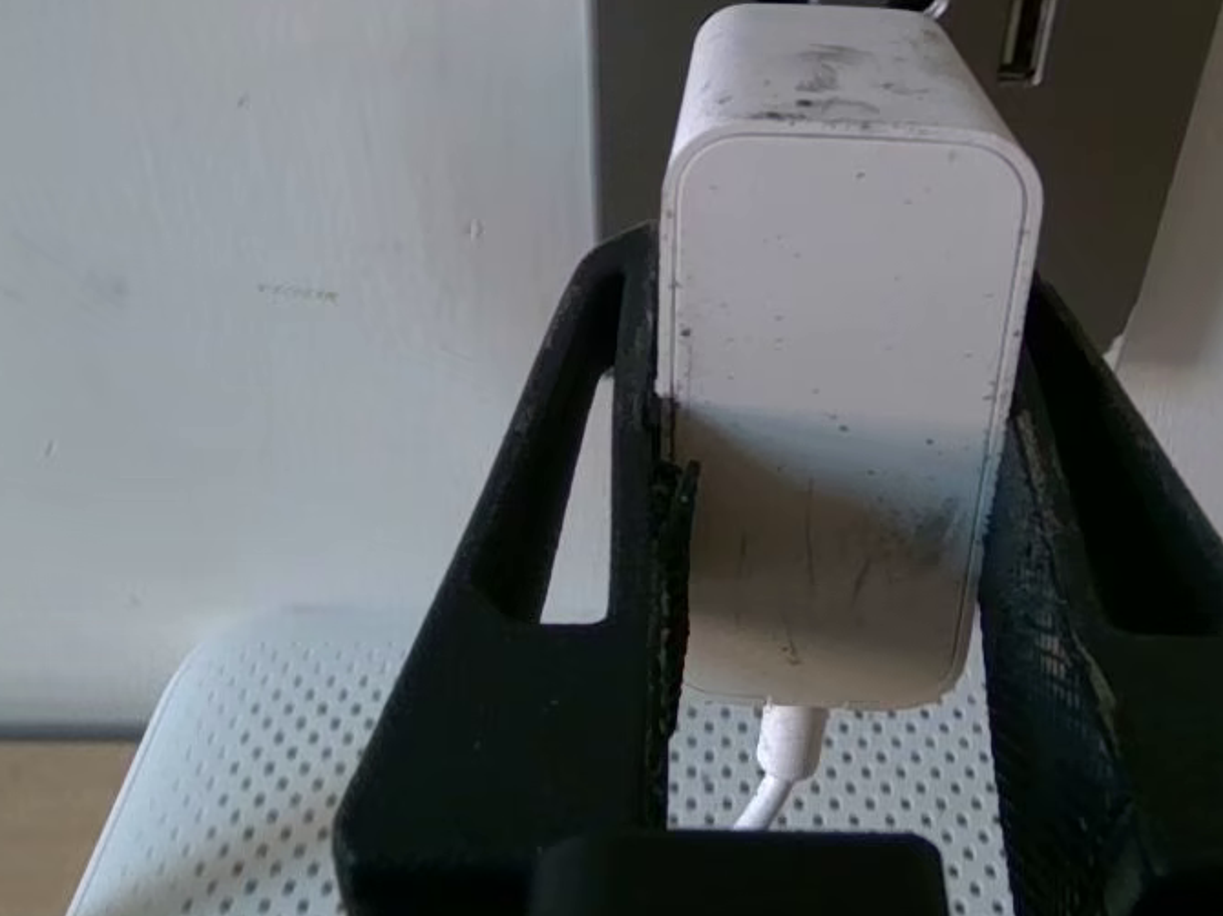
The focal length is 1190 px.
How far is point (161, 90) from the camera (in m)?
0.182
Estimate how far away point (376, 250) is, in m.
0.199
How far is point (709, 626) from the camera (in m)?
0.111
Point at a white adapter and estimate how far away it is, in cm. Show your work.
Position in the image: (855, 199)
Endpoints: (659, 339), (1013, 374)
Size in the image = sqrt((1013 - 659)**2 + (374 - 339)**2) = 356 px
Physical size ~ 2.9 cm
Distance from the camera = focal length * physical size / size in the image = 1190 * 2.9 / 356 = 9.7 cm
